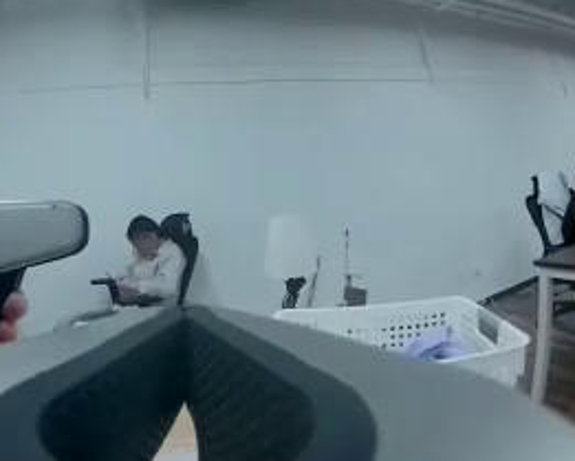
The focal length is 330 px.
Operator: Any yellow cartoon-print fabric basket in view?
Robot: no
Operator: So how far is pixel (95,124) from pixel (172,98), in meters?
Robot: 0.54 meters
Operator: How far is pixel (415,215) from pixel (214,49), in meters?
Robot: 1.88 meters
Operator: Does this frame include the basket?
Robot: yes
